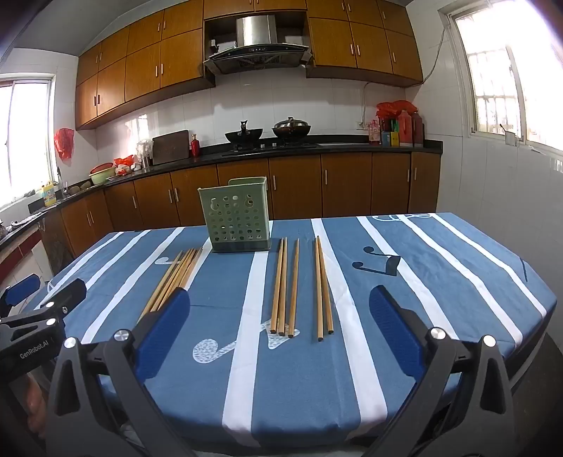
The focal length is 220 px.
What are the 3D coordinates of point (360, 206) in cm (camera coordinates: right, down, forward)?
(64.0, -18.0, 165.5)

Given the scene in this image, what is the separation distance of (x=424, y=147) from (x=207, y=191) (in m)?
2.129

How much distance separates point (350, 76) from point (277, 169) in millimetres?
1252

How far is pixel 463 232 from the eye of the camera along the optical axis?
0.439 metres

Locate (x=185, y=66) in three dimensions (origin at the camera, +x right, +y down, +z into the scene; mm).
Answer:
(-792, -1355, 1294)

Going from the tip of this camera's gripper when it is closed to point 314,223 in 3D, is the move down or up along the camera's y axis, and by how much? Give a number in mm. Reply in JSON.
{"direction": "up", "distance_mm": 52}

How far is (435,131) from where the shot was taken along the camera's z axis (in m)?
1.477

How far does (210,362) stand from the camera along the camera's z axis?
20.7 cm

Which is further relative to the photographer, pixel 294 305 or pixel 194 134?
pixel 194 134

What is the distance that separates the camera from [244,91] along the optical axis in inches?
68.81

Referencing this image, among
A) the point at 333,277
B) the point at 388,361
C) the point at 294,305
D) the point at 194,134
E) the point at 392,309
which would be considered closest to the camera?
the point at 392,309

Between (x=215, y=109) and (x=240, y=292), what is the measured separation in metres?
2.013

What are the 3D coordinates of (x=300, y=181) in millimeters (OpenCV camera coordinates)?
(147, -346, 1556)

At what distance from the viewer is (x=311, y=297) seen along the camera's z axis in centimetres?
30.7

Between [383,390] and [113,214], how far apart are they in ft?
7.109

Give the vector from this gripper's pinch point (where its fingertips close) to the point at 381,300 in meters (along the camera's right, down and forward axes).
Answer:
(0.047, -0.002, -0.037)

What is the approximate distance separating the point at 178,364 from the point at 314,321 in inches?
7.18

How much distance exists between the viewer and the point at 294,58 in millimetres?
1449

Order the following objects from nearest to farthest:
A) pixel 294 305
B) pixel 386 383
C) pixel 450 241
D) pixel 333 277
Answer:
pixel 386 383
pixel 294 305
pixel 333 277
pixel 450 241

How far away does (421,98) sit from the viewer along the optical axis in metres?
1.521

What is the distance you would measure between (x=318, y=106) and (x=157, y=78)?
60.40 inches

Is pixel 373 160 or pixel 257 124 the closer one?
pixel 373 160

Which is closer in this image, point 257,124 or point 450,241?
point 450,241

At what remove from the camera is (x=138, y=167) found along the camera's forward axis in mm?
1849

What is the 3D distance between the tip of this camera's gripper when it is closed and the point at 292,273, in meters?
0.241

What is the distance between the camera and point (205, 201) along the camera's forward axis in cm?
40.6

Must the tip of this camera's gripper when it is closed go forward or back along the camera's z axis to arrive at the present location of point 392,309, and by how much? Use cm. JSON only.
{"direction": "back", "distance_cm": 4.9}
